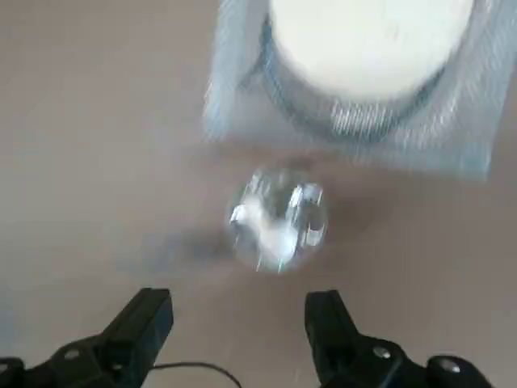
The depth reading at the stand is 13.5 cm.
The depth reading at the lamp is 28.0 cm.
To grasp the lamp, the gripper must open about 8.8 cm.
